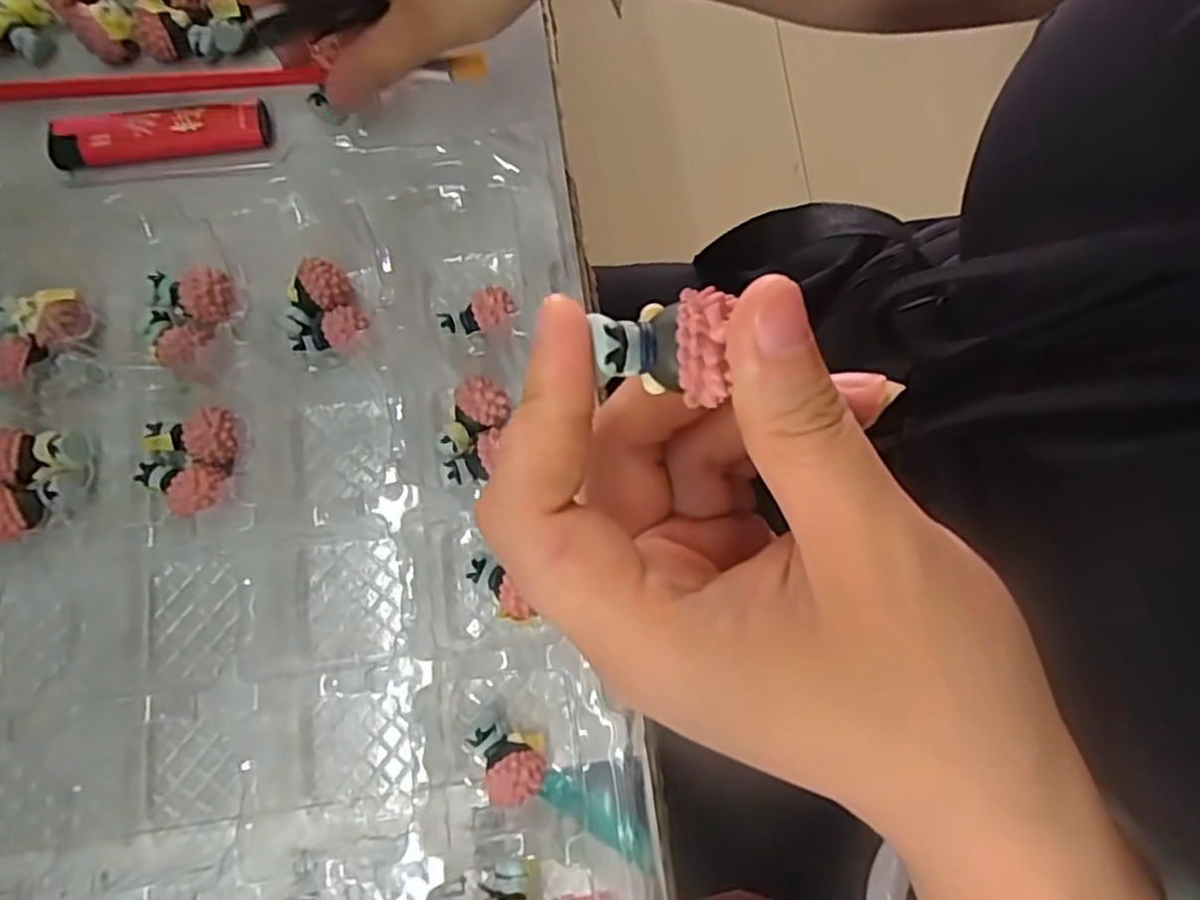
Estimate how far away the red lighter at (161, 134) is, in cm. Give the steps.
Endpoints: (47, 146), (272, 123)
True size ≈ 8.7 cm
Size in pixels = sqrt((272 - 47)^2 + (146 - 123)^2) = 226 px
Focal length ≈ 710 px
Depth = focal length * true size / size in pixels = 710 * 8.7 / 226 = 27.3 cm
